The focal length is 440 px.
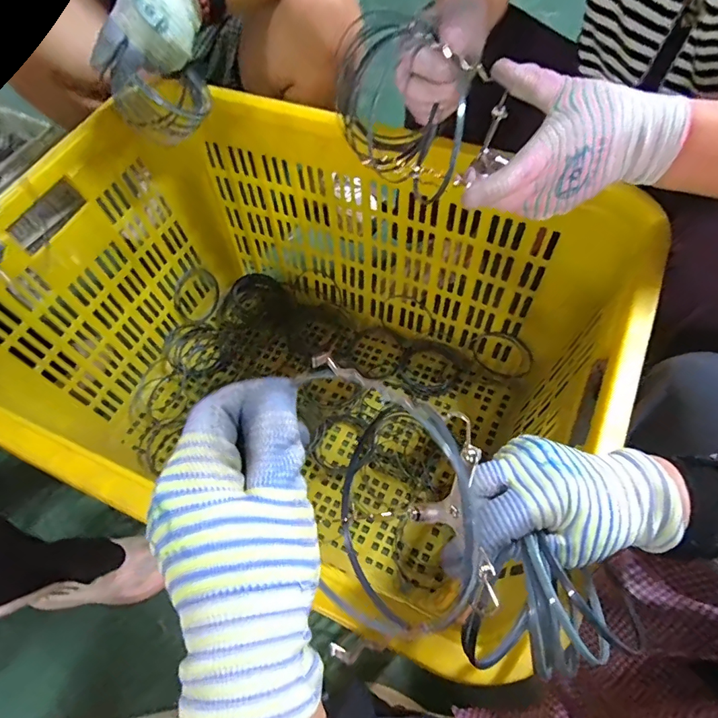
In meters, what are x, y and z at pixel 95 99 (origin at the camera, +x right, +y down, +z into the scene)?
(-0.511, -0.495, 0.923)

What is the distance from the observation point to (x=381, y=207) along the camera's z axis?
2.538 feet

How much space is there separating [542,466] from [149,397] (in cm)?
89.6

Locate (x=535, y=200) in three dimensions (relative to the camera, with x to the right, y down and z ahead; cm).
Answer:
(15.7, -13.8, 41.1)

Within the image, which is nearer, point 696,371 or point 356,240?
point 696,371

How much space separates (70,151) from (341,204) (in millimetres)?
430

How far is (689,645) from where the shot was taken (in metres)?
0.37

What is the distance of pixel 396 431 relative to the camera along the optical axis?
85.0cm

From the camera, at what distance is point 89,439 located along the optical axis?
849 millimetres

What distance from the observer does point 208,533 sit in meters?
0.17

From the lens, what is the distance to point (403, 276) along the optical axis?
2.853 feet

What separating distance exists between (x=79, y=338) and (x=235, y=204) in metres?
0.40

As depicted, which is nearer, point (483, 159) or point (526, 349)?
point (483, 159)

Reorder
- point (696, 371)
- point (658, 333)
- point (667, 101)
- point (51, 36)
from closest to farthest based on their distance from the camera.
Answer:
point (667, 101), point (696, 371), point (658, 333), point (51, 36)

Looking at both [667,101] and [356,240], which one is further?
[356,240]

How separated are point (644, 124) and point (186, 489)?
449 millimetres

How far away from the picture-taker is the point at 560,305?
2.429ft

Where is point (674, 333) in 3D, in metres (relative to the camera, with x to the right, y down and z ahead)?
(0.389, -0.028, 0.549)

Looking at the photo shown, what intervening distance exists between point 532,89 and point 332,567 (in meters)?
0.66

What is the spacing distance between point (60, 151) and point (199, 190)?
0.865ft

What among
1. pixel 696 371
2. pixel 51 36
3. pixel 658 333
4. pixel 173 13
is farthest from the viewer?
pixel 51 36

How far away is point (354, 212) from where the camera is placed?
2.677 feet

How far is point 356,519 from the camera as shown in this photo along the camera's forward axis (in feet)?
2.48
